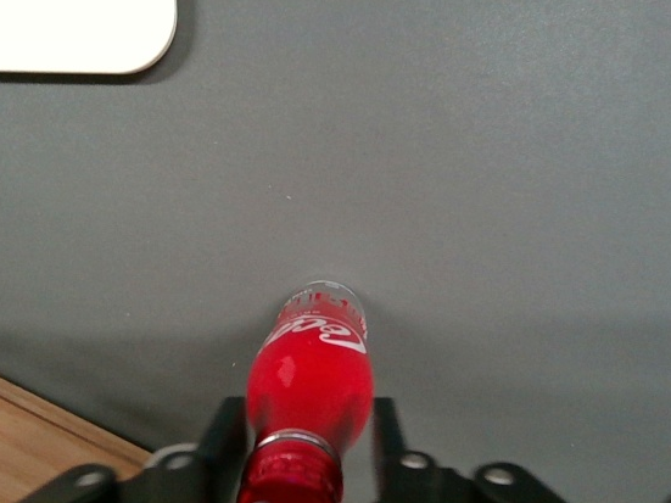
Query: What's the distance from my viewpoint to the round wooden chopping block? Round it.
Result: not in this picture
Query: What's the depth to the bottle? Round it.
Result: 7 in
